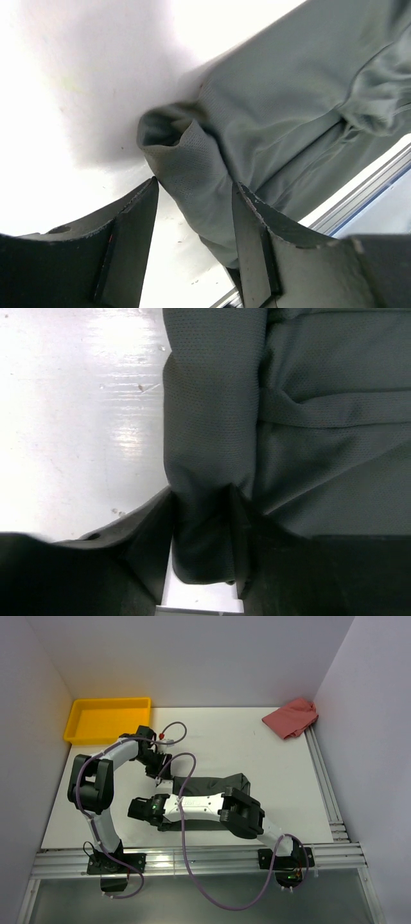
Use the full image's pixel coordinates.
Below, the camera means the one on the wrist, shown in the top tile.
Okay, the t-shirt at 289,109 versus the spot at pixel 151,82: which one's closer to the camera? I'd say the spot at pixel 151,82.
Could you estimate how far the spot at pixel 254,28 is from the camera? Approximately 15.0 cm.
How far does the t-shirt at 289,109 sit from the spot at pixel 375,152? That's roughly 18.1 cm.
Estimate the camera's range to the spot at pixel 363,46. Roughly 19.7 cm from the viewpoint.
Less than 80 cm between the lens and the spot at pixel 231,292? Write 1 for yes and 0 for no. 1
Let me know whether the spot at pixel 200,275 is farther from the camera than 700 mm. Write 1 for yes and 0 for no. 0
